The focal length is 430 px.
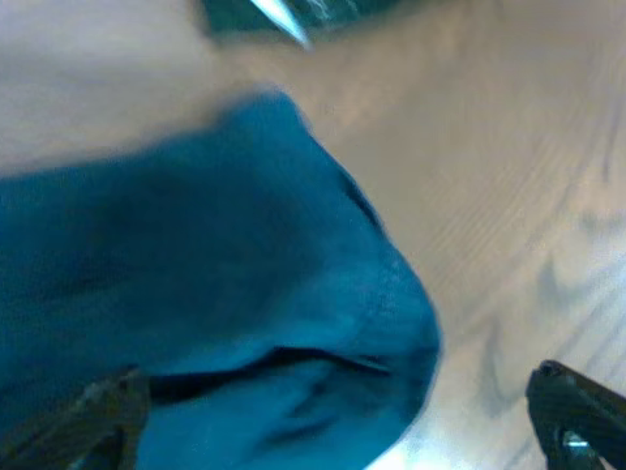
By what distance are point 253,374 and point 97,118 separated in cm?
20.7

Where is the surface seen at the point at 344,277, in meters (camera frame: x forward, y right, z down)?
(0.281, 0.022, 0.028)

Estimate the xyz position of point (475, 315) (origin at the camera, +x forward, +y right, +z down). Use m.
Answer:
(0.303, 0.119, 0.059)

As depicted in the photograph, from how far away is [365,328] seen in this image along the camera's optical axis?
0.911ft

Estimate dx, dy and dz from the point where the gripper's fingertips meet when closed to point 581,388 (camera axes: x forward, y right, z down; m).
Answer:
(-0.020, 0.045, -0.005)

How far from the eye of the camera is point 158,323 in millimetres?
264

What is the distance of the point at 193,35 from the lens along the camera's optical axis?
1.112ft

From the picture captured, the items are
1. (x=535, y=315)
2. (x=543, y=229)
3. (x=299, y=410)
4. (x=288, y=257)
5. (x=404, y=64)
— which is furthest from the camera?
(x=404, y=64)

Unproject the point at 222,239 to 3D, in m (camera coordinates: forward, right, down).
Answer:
(0.284, -0.059, 0.003)

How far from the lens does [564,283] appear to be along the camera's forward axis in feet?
1.05

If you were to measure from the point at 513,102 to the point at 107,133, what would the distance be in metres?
0.33

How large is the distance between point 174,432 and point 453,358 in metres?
0.18

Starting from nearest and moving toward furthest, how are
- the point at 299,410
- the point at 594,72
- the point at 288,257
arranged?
1. the point at 299,410
2. the point at 288,257
3. the point at 594,72

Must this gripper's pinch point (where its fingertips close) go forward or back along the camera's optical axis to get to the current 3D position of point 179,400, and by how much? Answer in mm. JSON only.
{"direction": "forward", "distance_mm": 152}

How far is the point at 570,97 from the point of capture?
0.38m

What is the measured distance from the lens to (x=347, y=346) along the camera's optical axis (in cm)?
27.4

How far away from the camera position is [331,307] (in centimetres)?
27.5

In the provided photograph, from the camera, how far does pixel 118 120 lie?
1.009 ft

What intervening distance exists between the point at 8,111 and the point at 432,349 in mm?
330

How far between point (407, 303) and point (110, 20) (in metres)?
0.31

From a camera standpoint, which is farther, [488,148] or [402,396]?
[488,148]

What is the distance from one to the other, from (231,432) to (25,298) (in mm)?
146

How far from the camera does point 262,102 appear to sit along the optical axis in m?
0.32

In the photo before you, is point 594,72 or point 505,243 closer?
point 505,243

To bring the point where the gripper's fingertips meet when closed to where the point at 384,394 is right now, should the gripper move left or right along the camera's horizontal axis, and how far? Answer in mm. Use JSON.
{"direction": "right", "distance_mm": 41}

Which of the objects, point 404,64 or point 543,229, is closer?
point 543,229

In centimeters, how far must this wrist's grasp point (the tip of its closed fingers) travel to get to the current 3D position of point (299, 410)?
18.0
